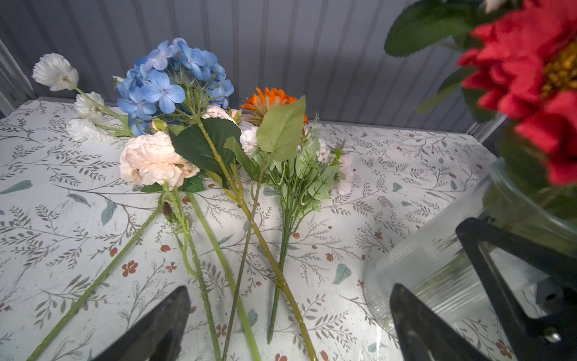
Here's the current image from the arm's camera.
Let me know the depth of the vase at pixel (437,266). 18.9 cm
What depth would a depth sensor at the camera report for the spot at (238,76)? 45.6 cm
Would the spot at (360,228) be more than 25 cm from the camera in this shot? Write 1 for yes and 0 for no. 1
